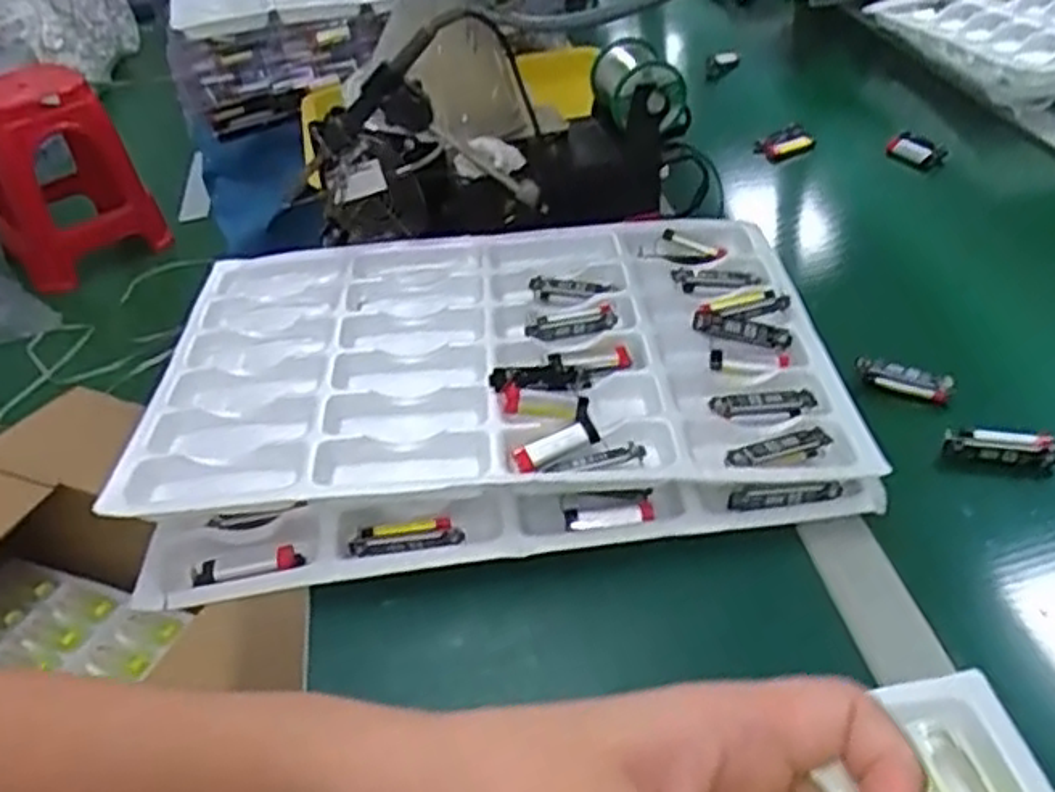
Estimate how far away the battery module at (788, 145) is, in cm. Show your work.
Edges: (755, 154), (807, 131)
Real size ~ 6.2 cm
Size in pixels = sqrt((807 - 755)**2 + (154 - 131)**2) = 57 px
Focal length ~ 910 px
Depth = focal length * real size / size in pixels = 910 * 6.2 / 57 = 99.0 cm
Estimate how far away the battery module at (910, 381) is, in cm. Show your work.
Edges: (855, 368), (951, 390)
Real size ~ 7.1 cm
Size in pixels = sqrt((951 - 855)**2 + (390 - 368)**2) = 98 px
Depth = focal length * real size / size in pixels = 910 * 7.1 / 98 = 65.9 cm
